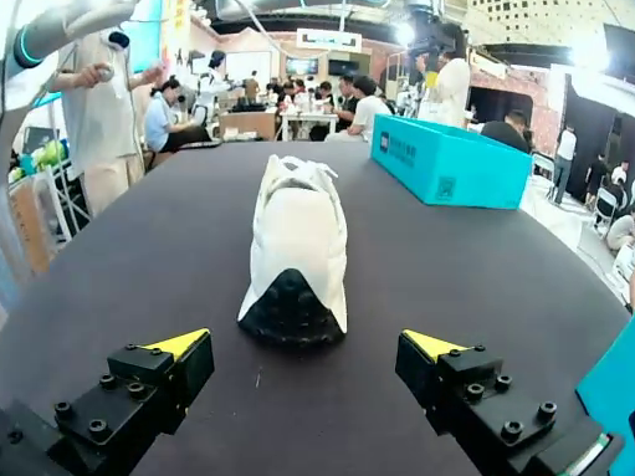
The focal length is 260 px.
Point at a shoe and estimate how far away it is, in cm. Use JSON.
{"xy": [295, 246], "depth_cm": 16.2}
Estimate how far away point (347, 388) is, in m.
0.167
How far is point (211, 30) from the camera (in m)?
4.415
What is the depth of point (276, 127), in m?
2.663
